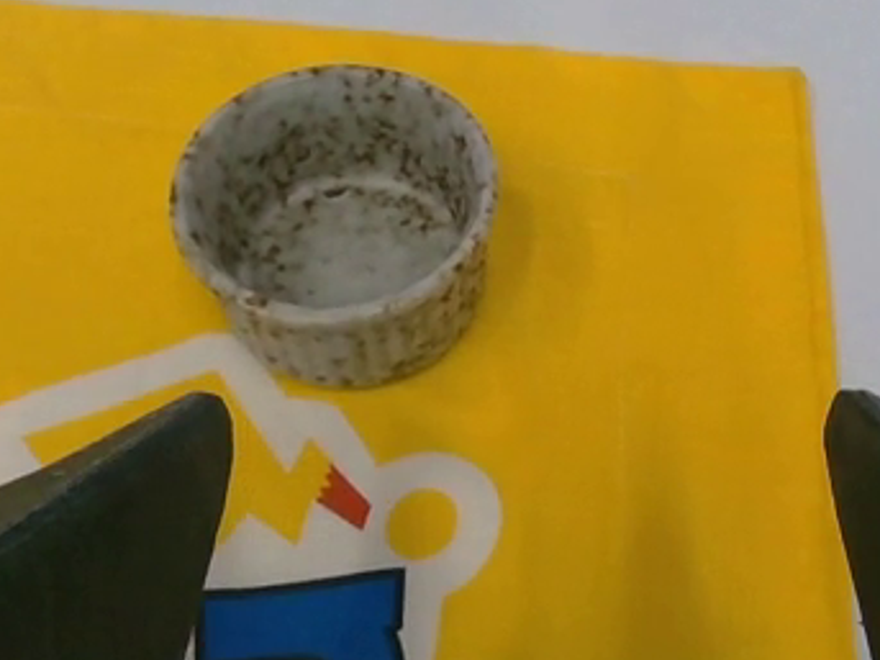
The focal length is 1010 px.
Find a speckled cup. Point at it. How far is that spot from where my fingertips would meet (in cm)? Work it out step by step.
Where the fingertips would meet: pixel (528, 422), depth ≈ 14.9 cm
Speckled cup: pixel (334, 193), depth ≈ 26.2 cm
Forward = object depth - fingertip depth = 26.2 - 14.9 = 11.3 cm
Right of the fingertips ≈ -5.3 cm
Down from the fingertips ≈ -4.4 cm
Straight-line distance = √(forward² + right² + down²) = √(11.3² + (-5.3)² + (-4.4)²) = 13.2 cm
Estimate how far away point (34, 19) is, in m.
0.297
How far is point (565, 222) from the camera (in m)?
0.267
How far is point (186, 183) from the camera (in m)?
0.221
